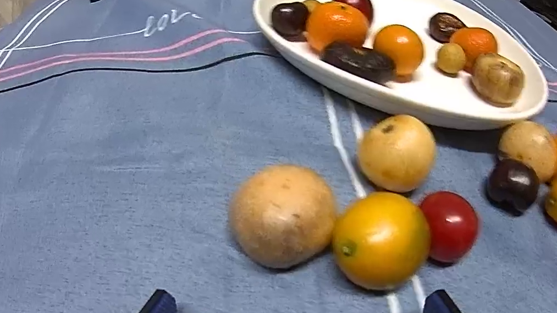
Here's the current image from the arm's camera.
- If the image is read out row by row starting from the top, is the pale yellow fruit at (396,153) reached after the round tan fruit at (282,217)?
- No.
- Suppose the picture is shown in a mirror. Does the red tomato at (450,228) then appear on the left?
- Yes.
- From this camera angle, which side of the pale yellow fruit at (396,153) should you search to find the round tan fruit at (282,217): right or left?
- Left.
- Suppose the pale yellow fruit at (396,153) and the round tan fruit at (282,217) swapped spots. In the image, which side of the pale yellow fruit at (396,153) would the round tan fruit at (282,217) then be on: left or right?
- Right.
